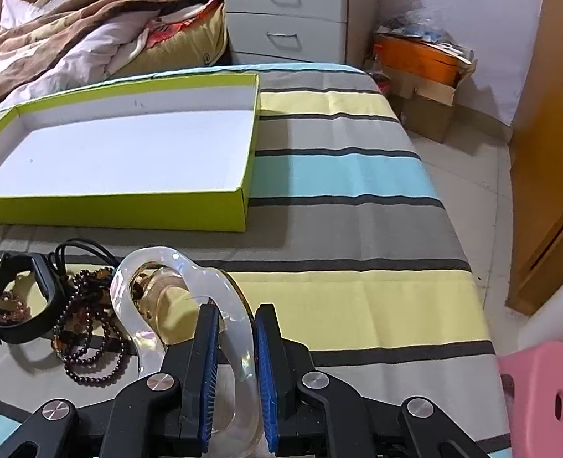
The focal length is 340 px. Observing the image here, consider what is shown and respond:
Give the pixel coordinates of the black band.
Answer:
(20, 302)

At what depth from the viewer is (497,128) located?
1.167 meters

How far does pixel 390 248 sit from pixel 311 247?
0.047m

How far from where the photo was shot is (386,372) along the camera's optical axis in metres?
0.146

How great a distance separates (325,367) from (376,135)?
0.193 metres

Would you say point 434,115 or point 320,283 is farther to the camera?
point 434,115

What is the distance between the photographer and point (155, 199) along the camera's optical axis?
18.2cm

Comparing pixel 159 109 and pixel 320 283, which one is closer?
pixel 320 283

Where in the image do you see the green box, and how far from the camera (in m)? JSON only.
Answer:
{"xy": [103, 210], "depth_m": 0.190}

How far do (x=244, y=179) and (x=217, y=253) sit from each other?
44 mm

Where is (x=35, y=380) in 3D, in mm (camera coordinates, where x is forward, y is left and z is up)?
(132, 127, -82)

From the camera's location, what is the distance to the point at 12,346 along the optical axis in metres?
0.143

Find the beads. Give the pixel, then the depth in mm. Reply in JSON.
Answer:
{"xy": [89, 329], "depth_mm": 153}

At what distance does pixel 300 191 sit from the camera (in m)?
0.225

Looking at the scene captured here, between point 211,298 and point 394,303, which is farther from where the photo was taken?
point 394,303

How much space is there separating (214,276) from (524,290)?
0.826m

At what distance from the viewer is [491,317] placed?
697 millimetres

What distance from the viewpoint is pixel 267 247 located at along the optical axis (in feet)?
0.639

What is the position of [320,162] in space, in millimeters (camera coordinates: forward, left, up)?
(245, -29, 48)

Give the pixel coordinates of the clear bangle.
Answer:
[181, 296]

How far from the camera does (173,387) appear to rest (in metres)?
0.069
